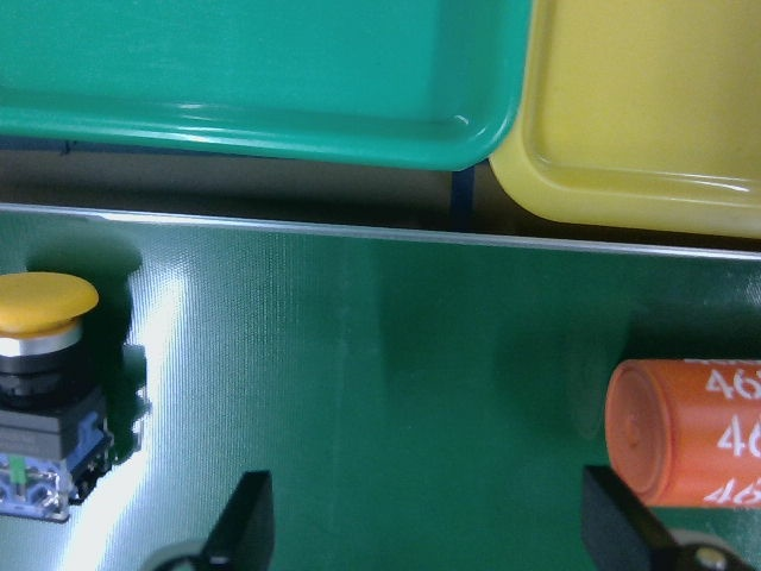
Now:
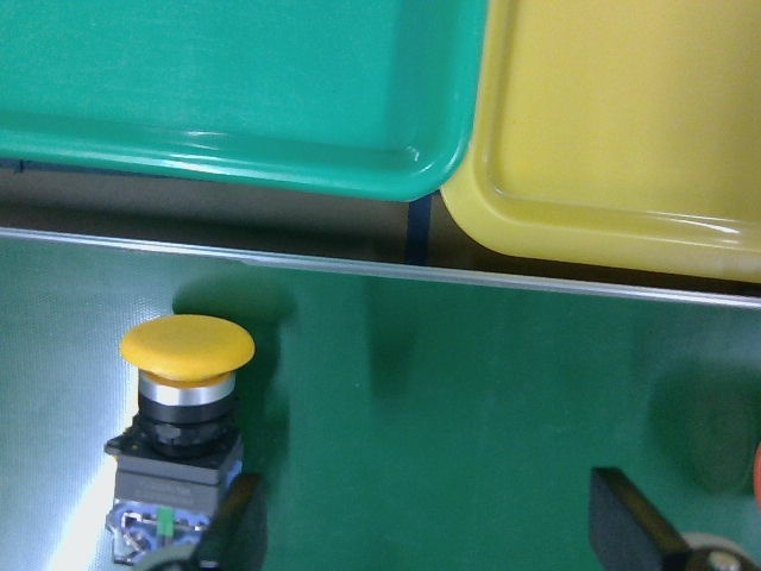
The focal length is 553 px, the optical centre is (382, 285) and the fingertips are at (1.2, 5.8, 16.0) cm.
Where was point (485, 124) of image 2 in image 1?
[530, 94]
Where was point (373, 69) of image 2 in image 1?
[419, 41]
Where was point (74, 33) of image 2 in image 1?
[118, 14]
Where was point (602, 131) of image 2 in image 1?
[643, 98]
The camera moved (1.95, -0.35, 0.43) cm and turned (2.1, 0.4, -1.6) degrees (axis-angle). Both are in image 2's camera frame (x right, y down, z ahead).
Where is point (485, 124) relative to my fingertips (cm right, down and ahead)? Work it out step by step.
In image 1: (530, 94)
Lens distortion: small
Corrected for the turn = (530, 94) rotated by (-2.1, -0.4, 1.6) degrees = (529, 121)
Disparity in x = 529 − 485 = 44 px
Pixels from centre = 529 − 382 = 147 px
Depth = (focal length × move right − pixels from centre × move ahead) ÷ disparity = (553 × 1.95 − 147 × 0.43) ÷ 44 = (1078.35 − 63.21) ÷ 44 = 1015.14 ÷ 44 = 23.1 cm
Right of the camera = (x − centre x) × depth ÷ focal length = (485 − 382) × 23.1 ÷ 553 = 4.3 cm
Down from the camera = (y − centre y) × depth ÷ focal length = (124 − 285) × 23.1 ÷ 553 = -6.7 cm
From the fingertips = (right, down, depth) − fingertips = (4.3, -6.7, 23.1) − (1.2, 5.8, 16.0) = (3.1, -12.5, 7.1) cm
Would closing now pinch that exact spot? no
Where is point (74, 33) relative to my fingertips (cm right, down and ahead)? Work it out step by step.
In image 1: (118, 14)
Lens distortion: small
Corrected for the turn = (118, 14) rotated by (-2.1, -0.4, 1.6) degrees = (125, 31)
Disparity in x = 125 − 74 = 51 px
Pixels from centre = 125 − 382 = -257 px
Depth = (focal length × move right − pixels from centre × move ahead) ÷ disparity = (553 × 1.95 − (-257) × 0.43) ÷ 51 = (1078.35 − (-110.51)) ÷ 51 = 1188.86 ÷ 51 = 23.3 cm
Right of the camera = (x − centre x) × depth ÷ focal length = (74 − 382) × 23.3 ÷ 553 = -13.0 cm
Down from the camera = (y − centre y) × depth ÷ focal length = (33 − 285) × 23.3 ÷ 553 = -10.6 cm
From the fingertips = (right, down, depth) − fingertips = (-13.0, -10.6, 23.3) − (1.2, 5.8, 16.0) = (-14.2, -16.4, 7.3) cm
Would closing now pinch that exact spot? no
